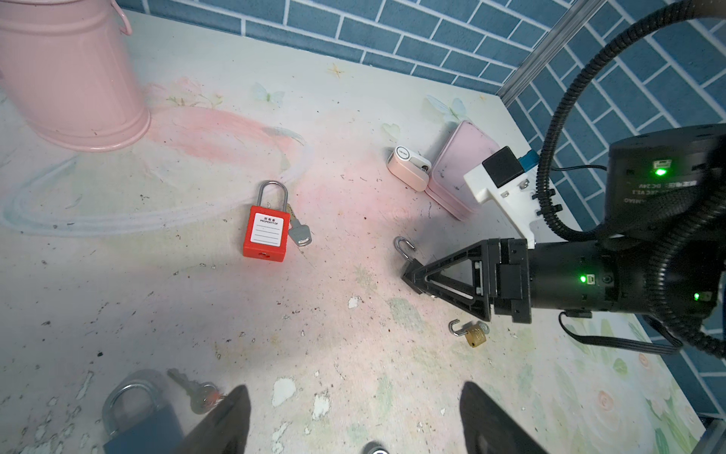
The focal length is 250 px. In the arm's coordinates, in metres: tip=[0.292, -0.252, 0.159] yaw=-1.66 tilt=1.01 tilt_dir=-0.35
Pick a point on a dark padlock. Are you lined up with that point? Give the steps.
Dark padlock: pixel (155, 436)
Where the gripper would land, going straight down: (282, 397)
Offset right in the image ≈ -0.084 m
Offset up in the image ≈ -0.021 m
Image right, in the arm's axes = (cos(yaw), sin(yaw)) = (cos(-1.66), sin(-1.66)) = (-0.089, -0.996)
Image up, in the arm's axes = (-sin(yaw), cos(yaw)) = (0.996, -0.089)
Move = offset right * image right + offset up * image up = -0.084 * (-0.089, -0.996) + (-0.021) * (0.996, -0.089) = (-0.013, 0.086) m
New position = tip + move = (0.292, -0.252) + (-0.013, 0.086) = (0.279, -0.166) m
Distance to move = sqrt((-0.013)^2 + 0.086^2) = 0.087 m
Lined up (within 0.02 m)? 0.087 >= 0.02, so no
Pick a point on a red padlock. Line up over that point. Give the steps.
Red padlock: pixel (266, 238)
Where the gripper would land, going straight down: (282, 397)
Offset right in the image ≈ -0.035 m
Offset up in the image ≈ 0.125 m
Image right, in the arm's axes = (cos(yaw), sin(yaw)) = (cos(-1.66), sin(-1.66)) = (-0.089, -0.996)
Image up, in the arm's axes = (-sin(yaw), cos(yaw)) = (0.996, -0.089)
Move = offset right * image right + offset up * image up = -0.035 * (-0.089, -0.996) + 0.125 * (0.996, -0.089) = (0.128, 0.024) m
New position = tip + move = (0.292, -0.252) + (0.128, 0.024) = (0.420, -0.228) m
Distance to move = sqrt(0.128^2 + 0.024^2) = 0.130 m
Lined up already (within 0.02 m)? 0.130 >= 0.02, so no
